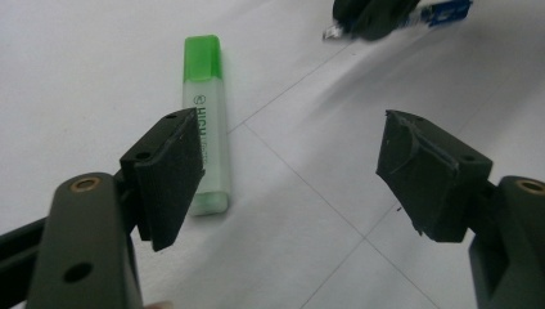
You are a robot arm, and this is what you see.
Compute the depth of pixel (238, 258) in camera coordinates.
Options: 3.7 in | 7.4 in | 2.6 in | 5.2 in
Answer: 5.2 in
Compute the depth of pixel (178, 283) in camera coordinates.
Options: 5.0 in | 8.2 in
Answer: 5.0 in
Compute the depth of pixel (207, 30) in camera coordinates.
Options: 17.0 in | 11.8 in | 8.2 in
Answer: 8.2 in
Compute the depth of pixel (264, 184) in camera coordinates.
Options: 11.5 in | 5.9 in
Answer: 5.9 in
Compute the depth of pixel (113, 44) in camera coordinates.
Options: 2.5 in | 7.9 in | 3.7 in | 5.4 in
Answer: 7.9 in
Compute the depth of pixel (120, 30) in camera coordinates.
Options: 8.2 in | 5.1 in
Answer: 8.2 in
